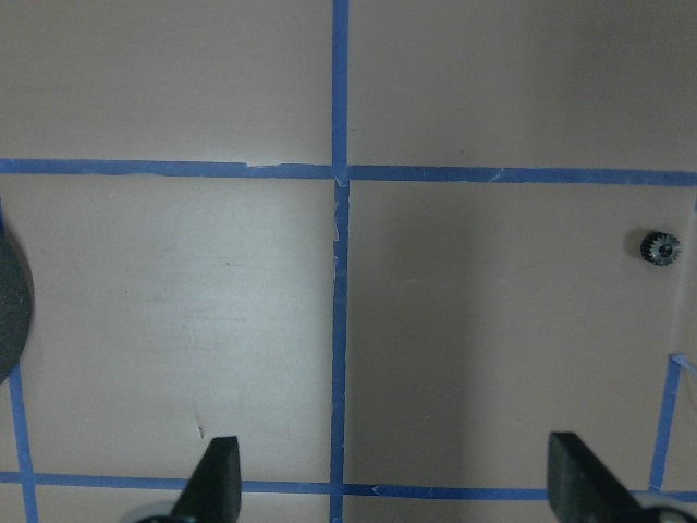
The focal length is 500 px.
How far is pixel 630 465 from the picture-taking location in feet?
1.25

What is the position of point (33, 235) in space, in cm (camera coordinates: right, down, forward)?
(-22.3, -1.9, 35.3)

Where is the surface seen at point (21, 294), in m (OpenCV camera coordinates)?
(-0.232, 0.022, 0.354)

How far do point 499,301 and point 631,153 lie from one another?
130mm

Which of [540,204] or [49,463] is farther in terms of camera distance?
[49,463]

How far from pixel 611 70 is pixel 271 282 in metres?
0.26

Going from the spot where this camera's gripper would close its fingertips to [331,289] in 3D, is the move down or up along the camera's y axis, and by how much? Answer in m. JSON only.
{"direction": "up", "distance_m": 0.039}

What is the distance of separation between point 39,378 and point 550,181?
39.3 cm

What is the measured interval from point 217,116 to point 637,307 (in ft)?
1.04

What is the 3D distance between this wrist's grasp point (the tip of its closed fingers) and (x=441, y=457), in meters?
0.24

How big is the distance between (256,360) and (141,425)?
0.344ft

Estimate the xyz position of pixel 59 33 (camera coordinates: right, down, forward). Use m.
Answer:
(-0.188, -0.148, 0.324)

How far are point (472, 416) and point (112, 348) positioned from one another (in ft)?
0.88

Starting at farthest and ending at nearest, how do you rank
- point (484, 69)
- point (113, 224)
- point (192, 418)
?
point (192, 418)
point (113, 224)
point (484, 69)

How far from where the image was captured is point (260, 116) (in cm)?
33.2

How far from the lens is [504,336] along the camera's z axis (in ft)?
1.18

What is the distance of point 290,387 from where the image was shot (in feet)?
1.22

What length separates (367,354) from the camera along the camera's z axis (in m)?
0.37

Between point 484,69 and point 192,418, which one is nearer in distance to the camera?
point 484,69

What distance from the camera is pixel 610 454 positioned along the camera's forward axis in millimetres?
378

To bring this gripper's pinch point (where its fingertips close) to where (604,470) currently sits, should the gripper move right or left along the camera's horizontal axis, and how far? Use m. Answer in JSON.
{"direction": "right", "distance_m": 0.049}

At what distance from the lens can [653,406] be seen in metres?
0.37

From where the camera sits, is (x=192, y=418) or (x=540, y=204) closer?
(x=540, y=204)

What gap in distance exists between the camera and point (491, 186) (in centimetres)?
33.8

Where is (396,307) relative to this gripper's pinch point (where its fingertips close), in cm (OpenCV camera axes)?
(2.0, -2.6, 19.8)

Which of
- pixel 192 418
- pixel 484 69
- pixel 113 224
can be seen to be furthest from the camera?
pixel 192 418

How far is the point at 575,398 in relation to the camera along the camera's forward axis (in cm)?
36.9
